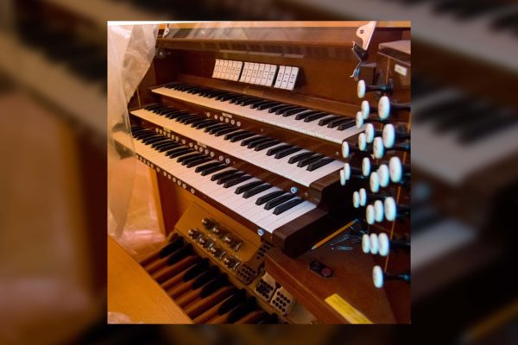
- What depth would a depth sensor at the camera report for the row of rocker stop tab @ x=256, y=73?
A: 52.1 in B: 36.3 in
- A: 52.1 in
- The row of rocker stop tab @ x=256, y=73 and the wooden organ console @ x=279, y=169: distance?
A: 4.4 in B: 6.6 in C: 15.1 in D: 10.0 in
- C: 15.1 in
